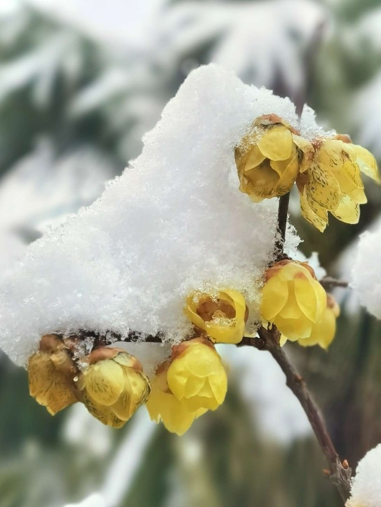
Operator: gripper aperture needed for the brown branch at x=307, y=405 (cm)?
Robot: 0.3 cm
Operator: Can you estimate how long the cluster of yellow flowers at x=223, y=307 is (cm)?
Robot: 8.5 cm
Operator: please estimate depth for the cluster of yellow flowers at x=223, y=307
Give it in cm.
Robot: 15.6 cm
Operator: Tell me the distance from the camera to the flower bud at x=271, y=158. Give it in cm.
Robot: 14.6 cm
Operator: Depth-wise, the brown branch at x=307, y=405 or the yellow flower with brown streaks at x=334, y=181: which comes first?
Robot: the yellow flower with brown streaks
